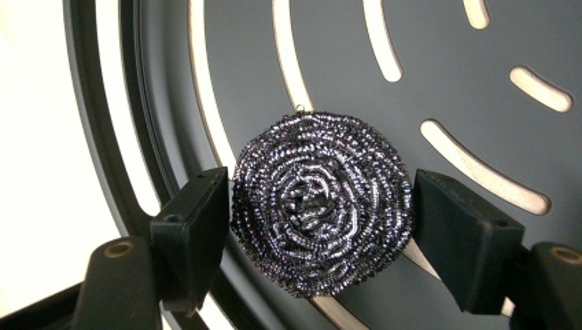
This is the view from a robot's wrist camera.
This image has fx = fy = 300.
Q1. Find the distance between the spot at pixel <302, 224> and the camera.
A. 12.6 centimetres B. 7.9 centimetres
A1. B. 7.9 centimetres

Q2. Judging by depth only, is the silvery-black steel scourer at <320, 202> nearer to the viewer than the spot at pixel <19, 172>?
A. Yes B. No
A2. A. Yes

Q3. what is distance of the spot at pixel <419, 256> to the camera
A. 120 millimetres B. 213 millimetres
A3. A. 120 millimetres

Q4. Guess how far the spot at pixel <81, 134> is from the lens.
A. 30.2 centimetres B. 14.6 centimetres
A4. B. 14.6 centimetres

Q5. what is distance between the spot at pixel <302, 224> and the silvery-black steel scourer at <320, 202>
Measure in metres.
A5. 0.008 metres

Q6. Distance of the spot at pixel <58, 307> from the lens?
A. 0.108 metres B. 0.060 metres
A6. B. 0.060 metres

